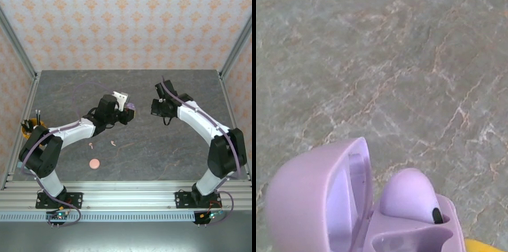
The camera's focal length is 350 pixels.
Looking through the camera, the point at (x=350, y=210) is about 6.9 centimeters away.
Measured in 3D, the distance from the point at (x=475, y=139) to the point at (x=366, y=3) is 16.6 centimeters.
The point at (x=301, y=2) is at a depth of 31.4 centimeters.
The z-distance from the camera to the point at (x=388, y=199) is 7.6 centimeters.
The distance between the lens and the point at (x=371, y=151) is 25.9 centimeters.
